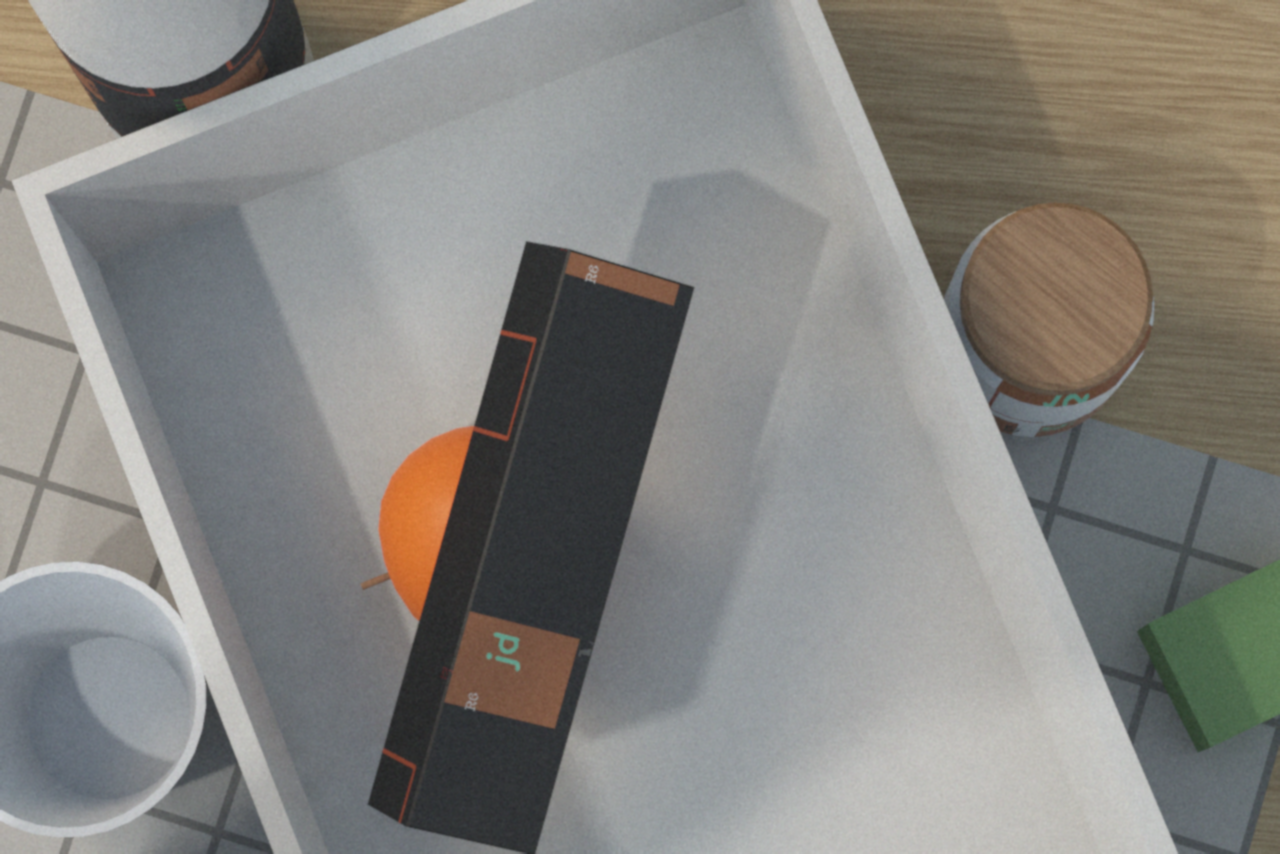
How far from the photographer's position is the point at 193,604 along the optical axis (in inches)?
47.20

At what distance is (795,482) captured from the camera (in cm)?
132.2

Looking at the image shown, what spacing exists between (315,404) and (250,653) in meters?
0.089

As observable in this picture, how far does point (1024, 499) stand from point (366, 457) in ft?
0.811

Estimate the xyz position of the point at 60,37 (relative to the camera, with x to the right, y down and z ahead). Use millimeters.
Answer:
(-176, -118, 1160)

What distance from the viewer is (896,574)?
4.322 feet

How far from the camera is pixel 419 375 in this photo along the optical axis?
1.327 m

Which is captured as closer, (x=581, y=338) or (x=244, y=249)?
(x=581, y=338)

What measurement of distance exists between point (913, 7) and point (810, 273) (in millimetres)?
103

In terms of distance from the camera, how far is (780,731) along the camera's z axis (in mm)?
1310

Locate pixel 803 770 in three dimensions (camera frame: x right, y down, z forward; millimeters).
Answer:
(56, 117, 1308)

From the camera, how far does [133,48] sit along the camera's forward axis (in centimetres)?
115.1

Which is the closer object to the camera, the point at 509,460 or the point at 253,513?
the point at 509,460

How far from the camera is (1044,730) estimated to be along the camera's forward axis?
1.310 m

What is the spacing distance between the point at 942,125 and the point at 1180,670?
0.691 ft

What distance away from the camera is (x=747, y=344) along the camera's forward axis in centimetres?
132.9

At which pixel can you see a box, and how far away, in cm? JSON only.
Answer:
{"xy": [530, 548], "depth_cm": 120.9}
